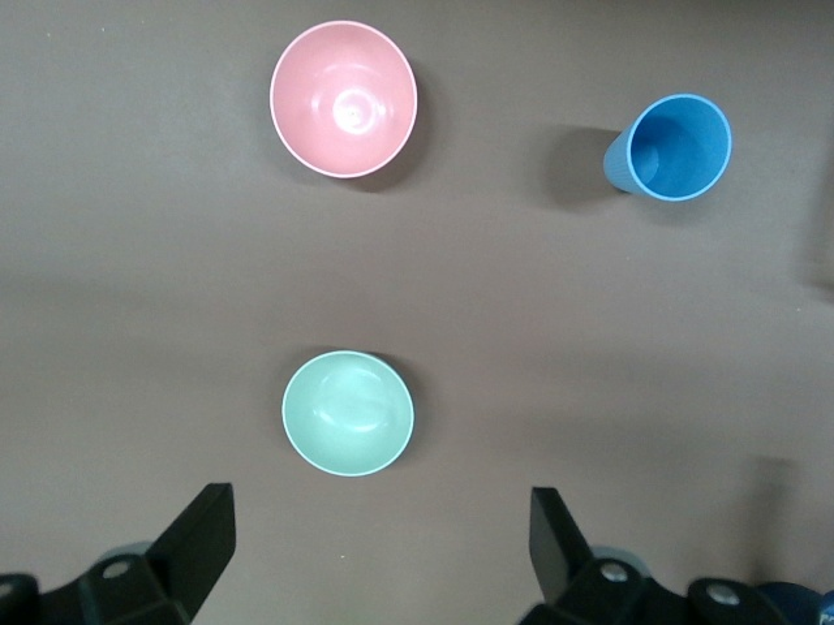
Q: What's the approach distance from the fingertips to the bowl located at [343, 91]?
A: about 36.5 cm
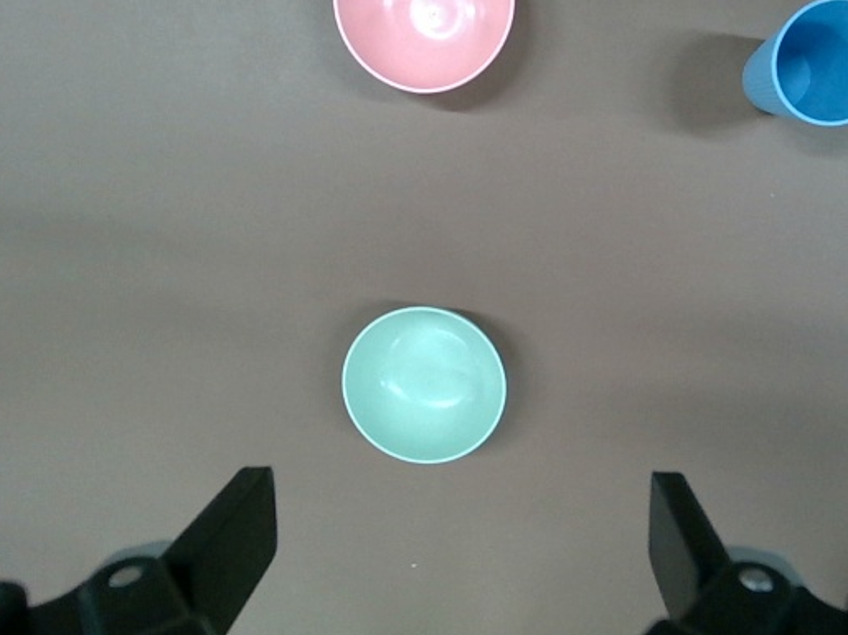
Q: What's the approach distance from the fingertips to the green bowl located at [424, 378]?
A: about 40.5 cm
